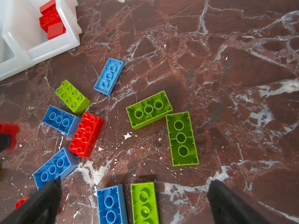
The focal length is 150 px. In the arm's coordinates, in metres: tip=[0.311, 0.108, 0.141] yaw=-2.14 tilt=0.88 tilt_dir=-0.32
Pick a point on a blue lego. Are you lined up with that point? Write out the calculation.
Blue lego: at (111, 208)
Going straight down, the gripper lands at: (157, 173)
Offset right in the picture ≈ -0.062 m
Offset up in the picture ≈ -0.039 m
Picture right, in the arm's axes = (cos(yaw), sin(yaw)) = (cos(-2.14), sin(-2.14)) = (-0.539, -0.842)
Picture up, in the arm's axes = (-sin(yaw), cos(yaw)) = (0.842, -0.539)
Move = offset right × picture right + offset up × picture up = -0.062 × (-0.539, -0.842) + (-0.039) × (0.842, -0.539) = (0.001, 0.073) m
New position = tip + move = (0.311, 0.108) + (0.001, 0.073) = (0.312, 0.181) m
Distance to move = √(0.001² + 0.073²) = 0.073 m
Lined up (within 0.02 m)? 0.073 ≥ 0.02, so no
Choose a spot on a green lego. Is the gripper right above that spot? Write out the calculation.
Green lego: at (144, 206)
Going straight down, the gripper lands at: (157, 173)
Offset right in the picture ≈ -0.019 m
Offset up in the picture ≈ -0.036 m
Picture right, in the arm's axes = (cos(yaw), sin(yaw)) = (cos(-2.14), sin(-2.14)) = (-0.539, -0.842)
Picture up, in the arm's axes = (-sin(yaw), cos(yaw)) = (0.842, -0.539)
Move = offset right × picture right + offset up × picture up = -0.019 × (-0.539, -0.842) + (-0.036) × (0.842, -0.539) = (-0.020, 0.035) m
New position = tip + move = (0.311, 0.108) + (-0.020, 0.035) = (0.291, 0.143) m
Distance to move = √((-0.020)² + 0.035²) = 0.040 m
Lined up (within 0.02 m)? 0.040 ≥ 0.02, so no
